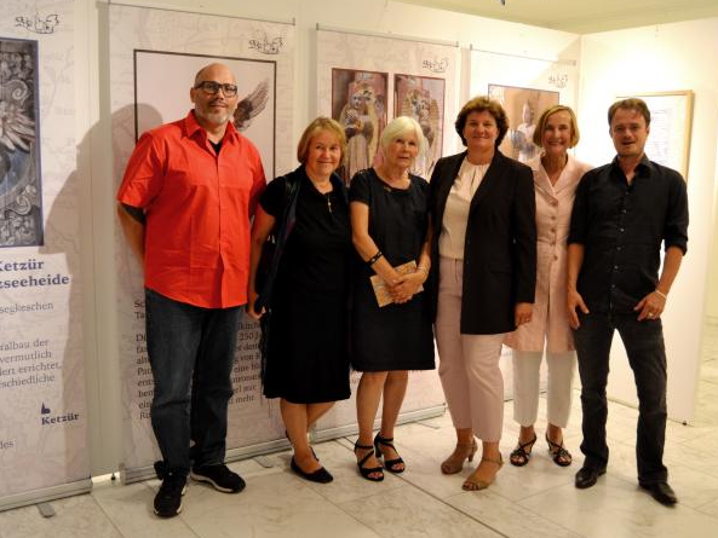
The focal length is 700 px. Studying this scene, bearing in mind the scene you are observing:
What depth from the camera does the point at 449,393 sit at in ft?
11.2

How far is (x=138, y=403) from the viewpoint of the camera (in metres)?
3.23

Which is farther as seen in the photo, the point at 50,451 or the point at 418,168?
the point at 418,168

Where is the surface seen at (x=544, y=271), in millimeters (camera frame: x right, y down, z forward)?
(896, 12, 3427)

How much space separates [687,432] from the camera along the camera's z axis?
4219 millimetres

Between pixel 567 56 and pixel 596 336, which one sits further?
pixel 567 56

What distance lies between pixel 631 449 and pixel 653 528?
94 centimetres

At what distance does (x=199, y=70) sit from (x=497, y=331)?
1795mm

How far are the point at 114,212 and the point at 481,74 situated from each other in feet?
7.68

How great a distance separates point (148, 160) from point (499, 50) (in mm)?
2452

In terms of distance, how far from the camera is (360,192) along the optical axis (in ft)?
10.3

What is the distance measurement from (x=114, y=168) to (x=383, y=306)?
134cm

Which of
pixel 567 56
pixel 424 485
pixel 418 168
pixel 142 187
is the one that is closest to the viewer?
pixel 142 187

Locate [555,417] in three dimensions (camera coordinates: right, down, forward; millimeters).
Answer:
(1015, 772, 3663)

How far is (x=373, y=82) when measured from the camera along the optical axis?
378 centimetres

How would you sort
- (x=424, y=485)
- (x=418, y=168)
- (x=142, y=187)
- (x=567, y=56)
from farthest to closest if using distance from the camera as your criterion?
(x=567, y=56) → (x=418, y=168) → (x=424, y=485) → (x=142, y=187)

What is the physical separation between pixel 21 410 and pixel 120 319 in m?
0.55

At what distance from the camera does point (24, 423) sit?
9.66 ft

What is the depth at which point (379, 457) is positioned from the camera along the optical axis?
11.8 feet

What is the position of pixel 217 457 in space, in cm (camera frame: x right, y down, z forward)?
(-67, 89, 327)

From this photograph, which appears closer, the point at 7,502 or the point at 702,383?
the point at 7,502

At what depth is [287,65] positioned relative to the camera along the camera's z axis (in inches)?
135

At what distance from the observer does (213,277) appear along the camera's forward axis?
9.66ft
